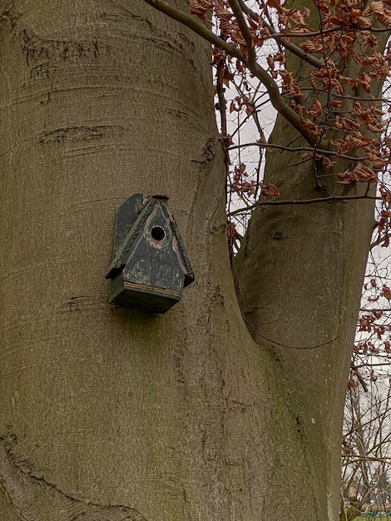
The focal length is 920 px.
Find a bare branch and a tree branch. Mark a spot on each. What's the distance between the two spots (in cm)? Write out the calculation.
Bare branch: pixel (300, 201), depth ≈ 251.7 cm
Tree branch: pixel (300, 150), depth ≈ 250.9 cm
Gap in the image plane ≈ 14.0 cm
Depth gap = 251.7 - 250.9 = 0.8 cm
Straight-line distance = √(gap in the image plane² + depth gap²) = √(14.0² + 0.8²) = 14.0 cm
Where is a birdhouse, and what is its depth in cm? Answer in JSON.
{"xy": [147, 256], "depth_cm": 198.4}
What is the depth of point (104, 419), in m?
1.940
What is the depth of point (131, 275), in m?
1.953
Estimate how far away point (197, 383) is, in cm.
204.8
